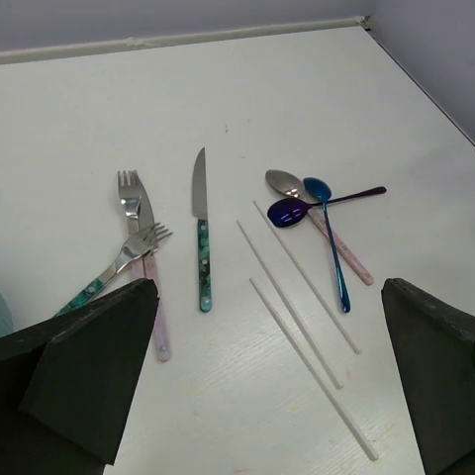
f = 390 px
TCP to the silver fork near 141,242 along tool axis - 19cm
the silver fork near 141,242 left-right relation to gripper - left
